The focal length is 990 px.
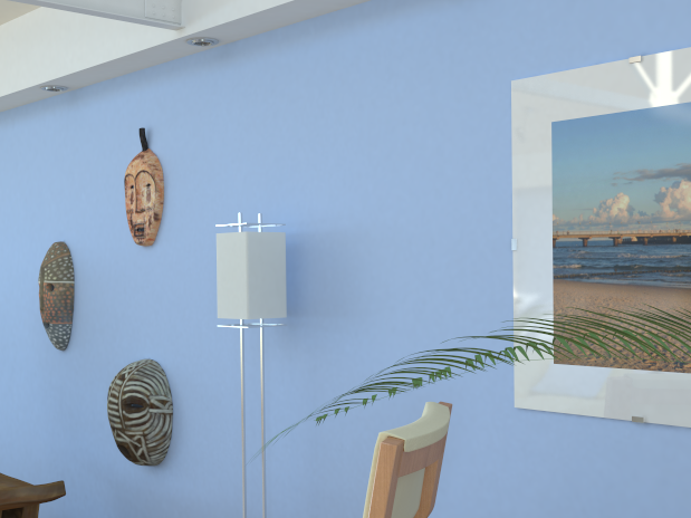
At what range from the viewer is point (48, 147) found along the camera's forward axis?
4.92 meters

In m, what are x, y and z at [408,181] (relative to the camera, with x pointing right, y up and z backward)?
(0.20, 0.25, -3.17)

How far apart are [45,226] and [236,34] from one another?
1801mm

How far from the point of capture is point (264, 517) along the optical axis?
3505 mm

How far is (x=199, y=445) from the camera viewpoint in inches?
157

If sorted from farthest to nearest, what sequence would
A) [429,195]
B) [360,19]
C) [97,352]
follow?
1. [97,352]
2. [360,19]
3. [429,195]

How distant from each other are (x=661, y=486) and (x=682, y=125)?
0.91 metres

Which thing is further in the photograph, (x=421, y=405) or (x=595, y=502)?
(x=421, y=405)

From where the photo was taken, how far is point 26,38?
465cm

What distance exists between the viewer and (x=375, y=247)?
10.7ft

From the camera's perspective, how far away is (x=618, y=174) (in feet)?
8.63

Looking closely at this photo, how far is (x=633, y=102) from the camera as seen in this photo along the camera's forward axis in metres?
2.60

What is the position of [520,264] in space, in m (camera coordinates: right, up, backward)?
(0.50, -0.02, -2.85)

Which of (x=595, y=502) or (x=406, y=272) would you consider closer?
(x=595, y=502)

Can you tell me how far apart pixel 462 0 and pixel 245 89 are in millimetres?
1063

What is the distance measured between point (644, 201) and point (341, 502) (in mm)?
1499

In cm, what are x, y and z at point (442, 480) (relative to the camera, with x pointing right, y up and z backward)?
(30, -69, -307)

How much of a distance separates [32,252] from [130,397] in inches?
53.0

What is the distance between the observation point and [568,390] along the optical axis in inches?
108

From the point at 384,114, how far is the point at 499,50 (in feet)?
1.57

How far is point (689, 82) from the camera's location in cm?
250

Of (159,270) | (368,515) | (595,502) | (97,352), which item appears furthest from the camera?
(97,352)
